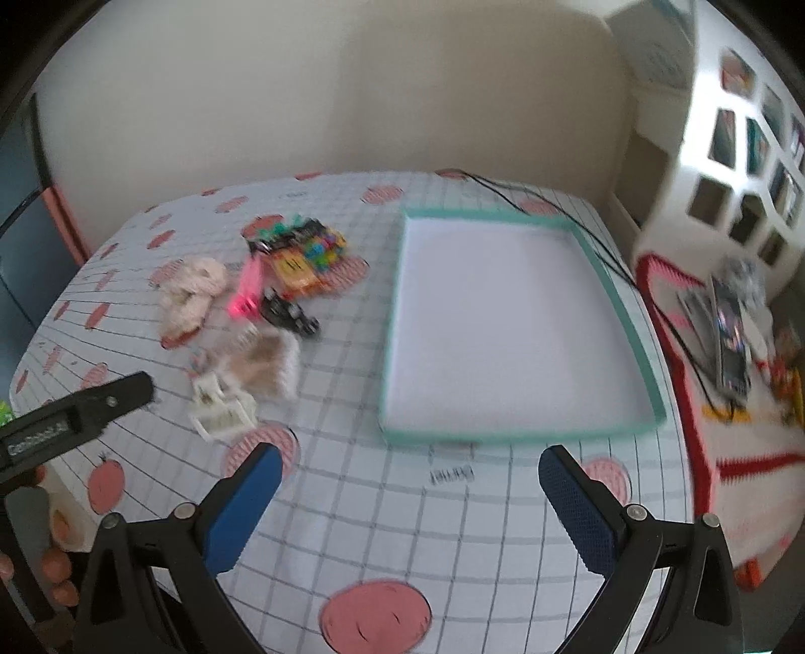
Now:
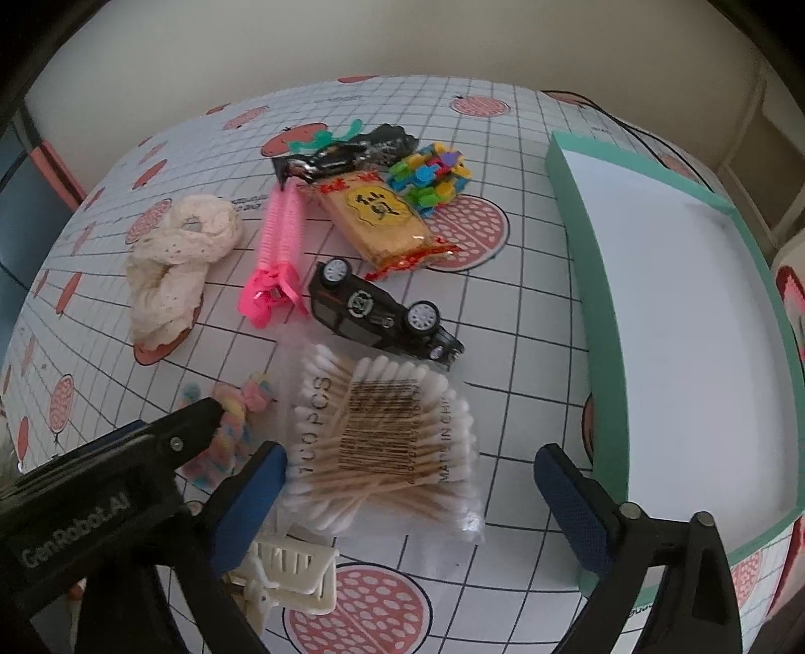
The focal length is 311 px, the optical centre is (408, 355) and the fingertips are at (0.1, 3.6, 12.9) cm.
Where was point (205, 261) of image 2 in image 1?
[210, 294]
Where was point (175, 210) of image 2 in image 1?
[193, 265]
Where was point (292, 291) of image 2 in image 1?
[254, 306]
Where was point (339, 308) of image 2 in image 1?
[270, 308]
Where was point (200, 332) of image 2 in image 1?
[204, 331]
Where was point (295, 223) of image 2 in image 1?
[258, 274]
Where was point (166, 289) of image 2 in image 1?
[189, 305]
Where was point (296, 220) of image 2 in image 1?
[258, 273]
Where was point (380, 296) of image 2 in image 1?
[285, 303]
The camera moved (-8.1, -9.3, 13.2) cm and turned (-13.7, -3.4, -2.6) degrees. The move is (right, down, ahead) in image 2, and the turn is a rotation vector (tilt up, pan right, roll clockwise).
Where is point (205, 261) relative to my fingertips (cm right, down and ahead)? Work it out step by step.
Match in image 1: (210, 294)
Lens distortion: too large to triangulate
Estimated depth ≈ 15.4 cm
Right of the camera ≈ -12.4 cm
Down from the camera ≈ -5.7 cm
Offset = (right, down, depth) - fingertips = (-12.4, -5.7, 15.4) - (0.1, 3.6, 12.9) = (-12.5, -9.3, 2.5) cm
If I closed now, would that point be between the fingertips? no
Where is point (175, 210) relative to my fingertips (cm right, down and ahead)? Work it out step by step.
Match in image 1: (193, 265)
Lens distortion: too large to triangulate
Estimated depth ≈ 15.2 cm
Right of the camera ≈ -16.1 cm
Down from the camera ≈ -10.0 cm
Offset = (right, down, depth) - fingertips = (-16.1, -10.0, 15.2) - (0.1, 3.6, 12.9) = (-16.2, -13.6, 2.3) cm
If I closed now, would that point be between the fingertips? no
